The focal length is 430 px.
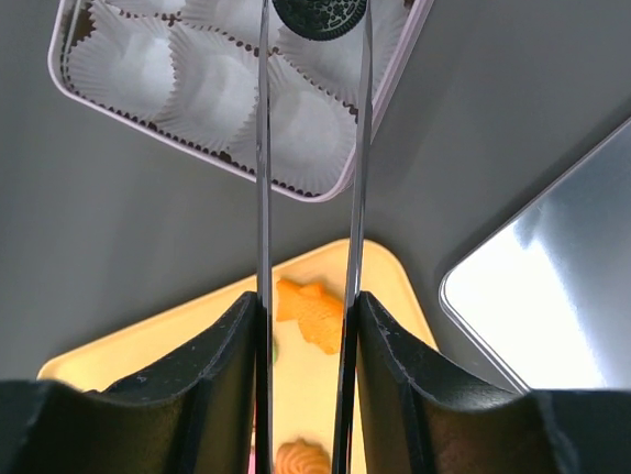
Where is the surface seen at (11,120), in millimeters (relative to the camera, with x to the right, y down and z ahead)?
(-221, -85, 313)

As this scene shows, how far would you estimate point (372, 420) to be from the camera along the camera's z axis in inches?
4.20

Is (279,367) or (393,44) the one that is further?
(279,367)

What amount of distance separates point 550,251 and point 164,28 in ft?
0.870

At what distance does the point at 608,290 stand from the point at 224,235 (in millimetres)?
246

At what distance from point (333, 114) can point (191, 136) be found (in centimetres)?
8.5

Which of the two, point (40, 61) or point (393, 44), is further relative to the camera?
point (40, 61)

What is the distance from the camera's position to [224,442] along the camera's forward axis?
0.268 ft

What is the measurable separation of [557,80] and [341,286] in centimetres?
17.7

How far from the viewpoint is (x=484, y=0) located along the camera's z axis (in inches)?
9.59

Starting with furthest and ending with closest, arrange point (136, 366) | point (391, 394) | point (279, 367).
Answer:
point (136, 366) → point (279, 367) → point (391, 394)

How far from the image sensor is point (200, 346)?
9.4cm

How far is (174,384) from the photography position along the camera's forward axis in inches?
2.85

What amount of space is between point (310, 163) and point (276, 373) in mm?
150

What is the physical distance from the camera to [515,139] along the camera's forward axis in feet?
0.829

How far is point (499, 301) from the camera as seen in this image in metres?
0.269

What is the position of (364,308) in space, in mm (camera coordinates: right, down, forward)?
(14, 21, 127)

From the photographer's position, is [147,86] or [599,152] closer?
[599,152]

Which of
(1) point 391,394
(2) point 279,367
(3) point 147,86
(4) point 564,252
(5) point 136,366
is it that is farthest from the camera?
(5) point 136,366

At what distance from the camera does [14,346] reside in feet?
1.146

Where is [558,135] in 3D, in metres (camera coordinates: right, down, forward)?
(0.142, -0.059, 0.248)

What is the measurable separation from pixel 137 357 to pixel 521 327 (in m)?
0.274

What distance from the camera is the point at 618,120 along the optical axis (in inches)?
9.48
